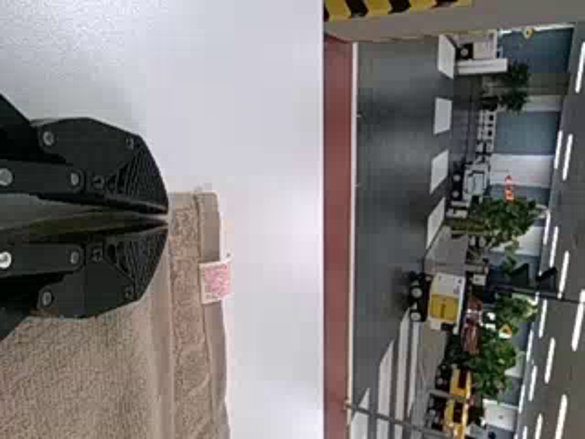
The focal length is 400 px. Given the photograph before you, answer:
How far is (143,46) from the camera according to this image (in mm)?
201

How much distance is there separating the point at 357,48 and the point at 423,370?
6.12 meters

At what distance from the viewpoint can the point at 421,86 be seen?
4.96 metres

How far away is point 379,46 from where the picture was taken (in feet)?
10.83

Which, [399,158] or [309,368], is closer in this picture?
[309,368]

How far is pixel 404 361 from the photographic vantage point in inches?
220.19

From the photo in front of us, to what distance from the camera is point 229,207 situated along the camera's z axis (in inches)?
10.94

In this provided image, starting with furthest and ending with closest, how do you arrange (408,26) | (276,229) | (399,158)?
(399,158) → (408,26) → (276,229)

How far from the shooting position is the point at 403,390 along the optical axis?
5697 mm

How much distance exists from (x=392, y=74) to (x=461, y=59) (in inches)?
208.32

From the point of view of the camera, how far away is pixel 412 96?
4535mm

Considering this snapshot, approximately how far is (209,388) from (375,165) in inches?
135.17

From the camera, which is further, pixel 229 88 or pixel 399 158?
pixel 399 158

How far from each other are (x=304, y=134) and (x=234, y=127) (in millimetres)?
107

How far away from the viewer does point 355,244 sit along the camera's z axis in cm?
326.6

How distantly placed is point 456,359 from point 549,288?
4.74 m

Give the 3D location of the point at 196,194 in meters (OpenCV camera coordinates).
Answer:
(-0.056, -0.014, 0.232)

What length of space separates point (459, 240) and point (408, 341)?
152.61 inches

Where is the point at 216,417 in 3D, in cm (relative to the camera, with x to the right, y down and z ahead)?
(-5.1, 13.4, 26.8)

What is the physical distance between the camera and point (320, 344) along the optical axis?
17.74 inches

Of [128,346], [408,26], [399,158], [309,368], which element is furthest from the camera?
[399,158]

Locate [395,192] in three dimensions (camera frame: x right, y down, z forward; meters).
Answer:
(1.126, -0.290, 4.296)
